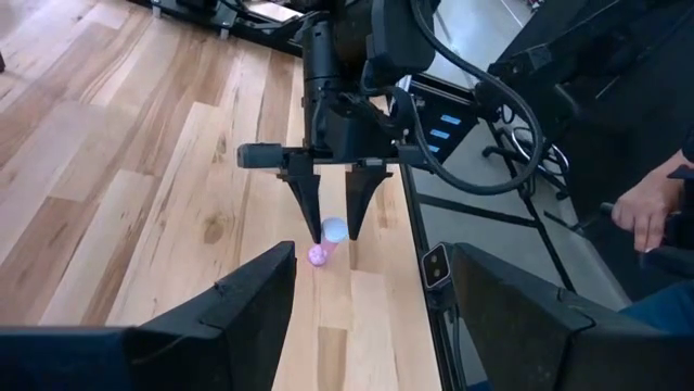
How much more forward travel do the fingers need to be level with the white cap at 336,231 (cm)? Close to 22.8 centimeters.
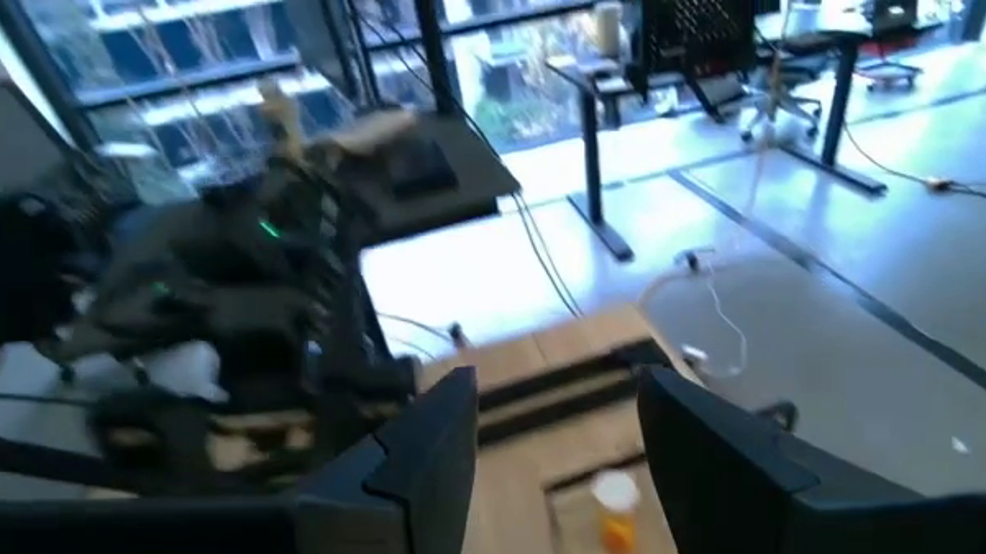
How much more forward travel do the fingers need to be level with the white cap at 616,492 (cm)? Close to 17.2 centimeters.
